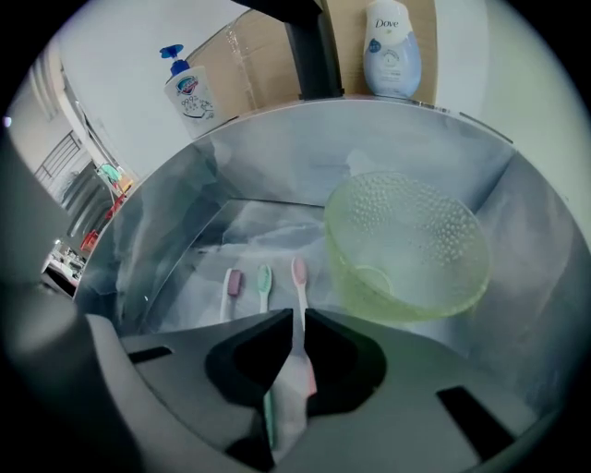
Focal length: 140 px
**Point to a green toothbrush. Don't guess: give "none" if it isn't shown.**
(264, 277)

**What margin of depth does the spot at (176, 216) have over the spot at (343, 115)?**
About 3.6 inches.

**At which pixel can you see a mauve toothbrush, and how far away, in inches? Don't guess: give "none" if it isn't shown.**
(234, 283), 6.1 inches

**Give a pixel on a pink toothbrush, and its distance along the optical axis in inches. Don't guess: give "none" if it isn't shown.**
(299, 277), 5.9 inches

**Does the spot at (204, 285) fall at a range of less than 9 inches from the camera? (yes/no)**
Yes.

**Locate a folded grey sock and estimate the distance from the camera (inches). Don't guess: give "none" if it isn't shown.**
none

